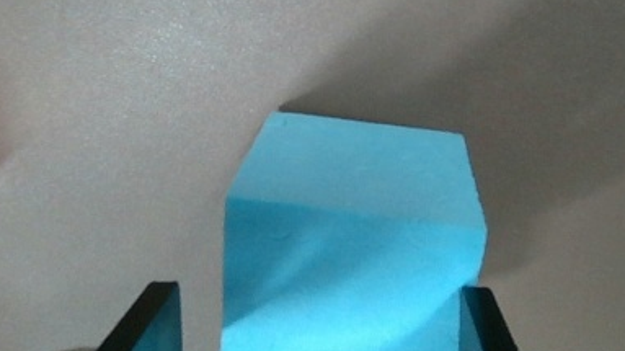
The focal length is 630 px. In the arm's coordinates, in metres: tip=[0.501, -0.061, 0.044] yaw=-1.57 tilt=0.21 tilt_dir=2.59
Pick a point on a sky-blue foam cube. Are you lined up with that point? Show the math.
Sky-blue foam cube: pixel (351, 265)
Going straight down, the gripper lands at: (319, 331)
Gap right in the image ≈ 0.010 m
Gap up in the image ≈ 0.025 m
Image right, in the arm's axes = (cos(yaw), sin(yaw)) = (cos(-1.57), sin(-1.57)) = (0.001, -1.000)
Image up, in the arm's axes = (-sin(yaw), cos(yaw)) = (1.000, 0.001)
Move = gap right × image right + gap up × image up = 0.010 × (0.001, -1.000) + 0.025 × (1.000, 0.001) = (0.025, -0.010) m
Goal = tip + move = (0.501, -0.061) + (0.025, -0.010) = (0.526, -0.071) m
Length of the move = √(0.025² + (-0.010)²) = 0.027 m
Lined up (within 0.02 m)? 0.027 ≥ 0.02, so no
